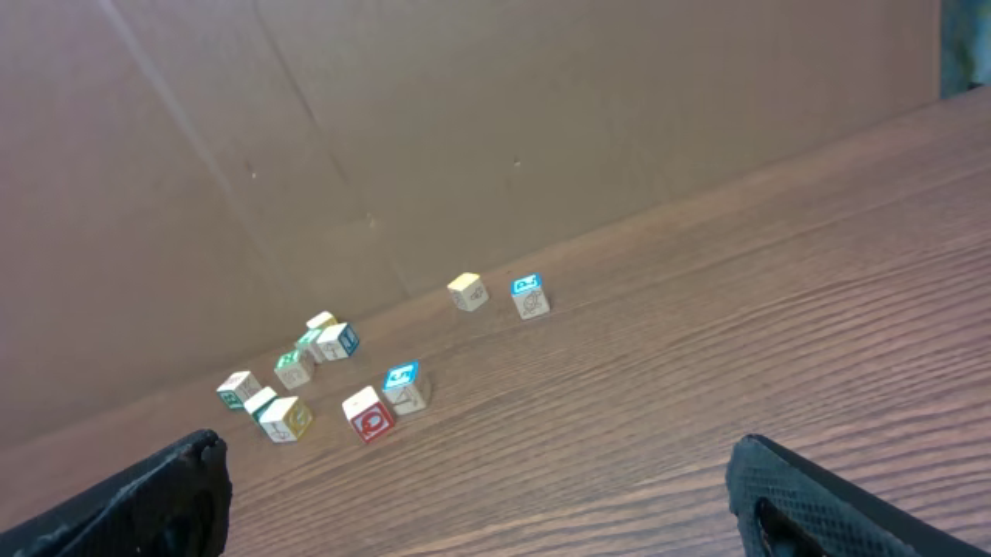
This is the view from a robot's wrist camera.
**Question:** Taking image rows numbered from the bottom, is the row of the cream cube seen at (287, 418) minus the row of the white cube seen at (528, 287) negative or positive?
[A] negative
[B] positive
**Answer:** [A]

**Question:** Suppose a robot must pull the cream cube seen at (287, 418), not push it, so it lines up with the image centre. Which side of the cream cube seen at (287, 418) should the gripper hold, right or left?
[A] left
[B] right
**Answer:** [B]

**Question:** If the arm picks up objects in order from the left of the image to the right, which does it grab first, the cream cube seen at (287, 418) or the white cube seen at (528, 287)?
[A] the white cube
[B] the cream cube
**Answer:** [B]

